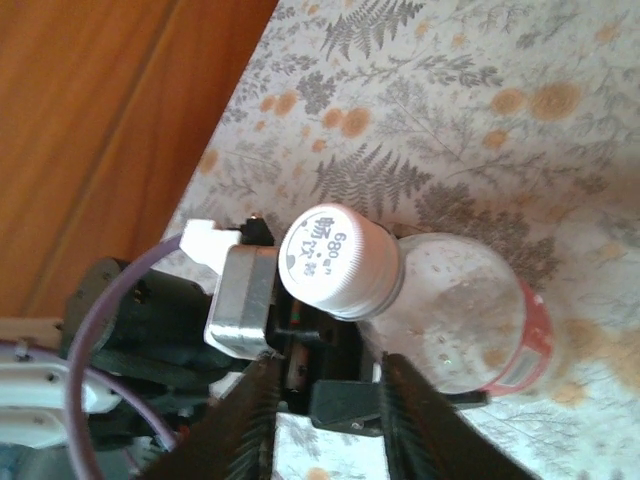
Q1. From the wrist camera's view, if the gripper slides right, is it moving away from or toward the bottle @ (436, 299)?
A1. toward

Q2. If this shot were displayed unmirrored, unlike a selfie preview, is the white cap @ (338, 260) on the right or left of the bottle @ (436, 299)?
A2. left

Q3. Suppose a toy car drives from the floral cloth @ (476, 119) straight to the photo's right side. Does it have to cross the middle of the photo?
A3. no

